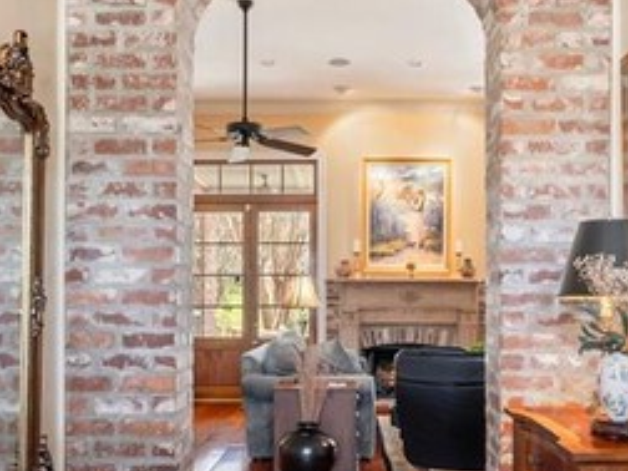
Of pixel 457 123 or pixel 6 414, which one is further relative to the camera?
pixel 457 123

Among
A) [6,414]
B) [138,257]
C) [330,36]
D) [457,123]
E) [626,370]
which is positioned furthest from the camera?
[457,123]

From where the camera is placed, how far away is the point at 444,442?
4.71 meters

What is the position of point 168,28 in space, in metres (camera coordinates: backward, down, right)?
(-3.32, -0.81, -0.56)

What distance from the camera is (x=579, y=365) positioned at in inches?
117

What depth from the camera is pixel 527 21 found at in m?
3.15

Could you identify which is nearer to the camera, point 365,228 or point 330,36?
point 330,36

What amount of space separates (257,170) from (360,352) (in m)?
2.54

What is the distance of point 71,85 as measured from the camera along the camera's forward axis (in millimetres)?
3337

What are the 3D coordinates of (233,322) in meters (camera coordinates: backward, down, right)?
(-9.43, 1.08, -0.93)

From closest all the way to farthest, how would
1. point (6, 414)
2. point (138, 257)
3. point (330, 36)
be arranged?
1. point (6, 414)
2. point (138, 257)
3. point (330, 36)

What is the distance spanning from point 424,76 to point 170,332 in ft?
19.0

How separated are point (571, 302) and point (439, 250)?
20.4ft

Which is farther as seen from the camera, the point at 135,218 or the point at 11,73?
the point at 135,218

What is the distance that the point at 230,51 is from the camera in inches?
300

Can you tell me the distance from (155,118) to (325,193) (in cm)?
616

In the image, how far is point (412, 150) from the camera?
9.30m

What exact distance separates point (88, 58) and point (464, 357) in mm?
2789

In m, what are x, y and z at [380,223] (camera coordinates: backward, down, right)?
(-9.25, -0.13, 0.83)

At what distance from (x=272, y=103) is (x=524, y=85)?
21.8 ft

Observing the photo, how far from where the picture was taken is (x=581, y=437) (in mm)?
2080

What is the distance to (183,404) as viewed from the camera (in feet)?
10.5

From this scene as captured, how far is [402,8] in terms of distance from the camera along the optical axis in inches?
249
